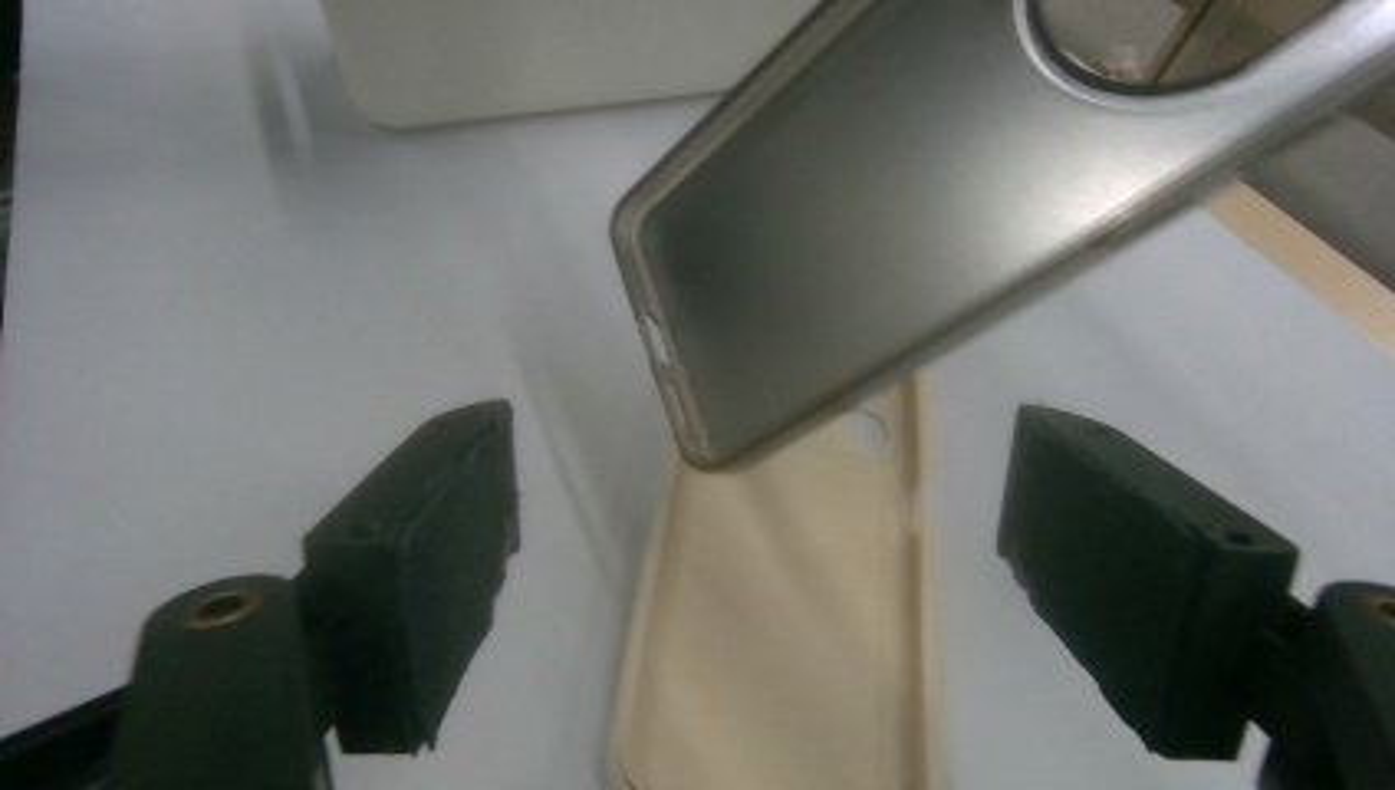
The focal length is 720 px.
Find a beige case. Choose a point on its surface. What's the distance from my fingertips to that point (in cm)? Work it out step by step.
Where the fingertips would meet: pixel (753, 436), depth: about 11.2 cm
Beige case: pixel (774, 627), depth: about 19.8 cm
Ahead = object depth - fingertip depth = 19.8 - 11.2 = 8.6 cm
Right of the fingertips: about 1.3 cm
Down from the fingertips: about 5.8 cm
Distance = sqrt(ahead^2 + right^2 + down^2) = sqrt(8.6^2 + 1.3^2 + 5.8^2) = 10.5 cm
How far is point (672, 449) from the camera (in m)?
0.23
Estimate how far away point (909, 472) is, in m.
0.24
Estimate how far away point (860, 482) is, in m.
0.23
